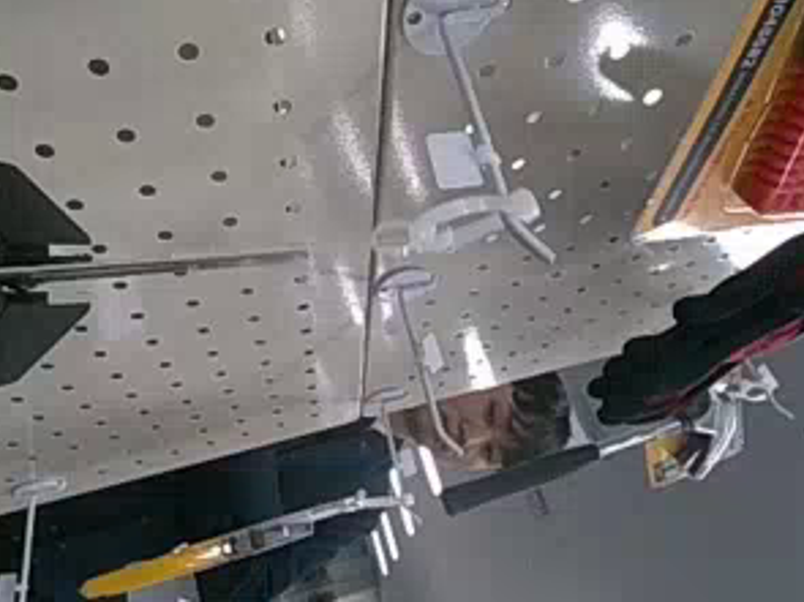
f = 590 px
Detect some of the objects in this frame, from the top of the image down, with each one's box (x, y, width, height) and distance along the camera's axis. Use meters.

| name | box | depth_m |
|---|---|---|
| white metal hook | [376, 267, 90, 191] | 0.338 |
| white metal hook | [362, 387, 47, 87] | 0.486 |
| white metal hook | [14, 477, 54, 125] | 0.452 |
| yellow handled tool | [82, 490, 332, 109] | 0.423 |

